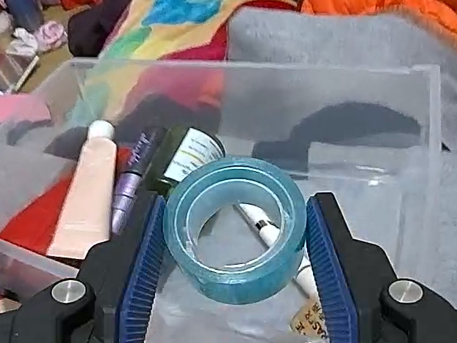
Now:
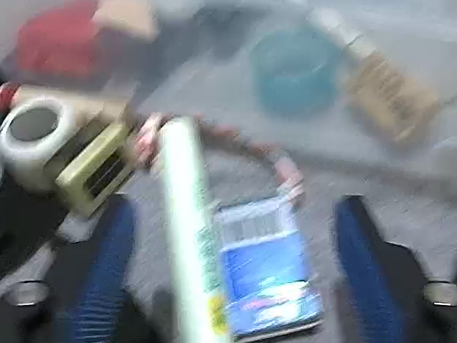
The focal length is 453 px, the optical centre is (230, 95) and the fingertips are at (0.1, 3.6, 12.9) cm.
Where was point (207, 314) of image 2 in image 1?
out of view
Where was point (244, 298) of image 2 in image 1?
out of view
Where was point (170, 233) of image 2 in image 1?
out of view
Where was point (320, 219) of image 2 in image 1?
out of view
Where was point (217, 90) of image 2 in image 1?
[174, 324]
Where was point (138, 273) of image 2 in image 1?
out of view
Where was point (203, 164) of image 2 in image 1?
out of view
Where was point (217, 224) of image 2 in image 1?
out of view
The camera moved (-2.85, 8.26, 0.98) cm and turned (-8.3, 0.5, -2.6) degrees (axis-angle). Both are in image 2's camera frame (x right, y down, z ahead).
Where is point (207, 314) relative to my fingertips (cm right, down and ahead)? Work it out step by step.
In image 1: out of view, so can't triangulate
Depth ≈ 12.4 cm
Right of the camera ≈ -0.7 cm
Down from the camera ≈ 6.5 cm
Offset = (right, down, depth) - fingertips = (-0.7, 6.5, 12.4) - (0.1, 3.6, 12.9) = (-0.8, 2.9, -0.5) cm
If I closed now, would that point be between the fingertips? no
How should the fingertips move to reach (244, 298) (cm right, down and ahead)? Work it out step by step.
In image 1: out of view, so can't triangulate
Depth ≈ 13.4 cm
Right of the camera ≈ 0.5 cm
Down from the camera ≈ 6.4 cm
Offset = (right, down, depth) - fingertips = (0.5, 6.4, 13.4) - (0.1, 3.6, 12.9) = (0.4, 2.8, 0.5) cm
If I closed now, would that point be between the fingertips? no
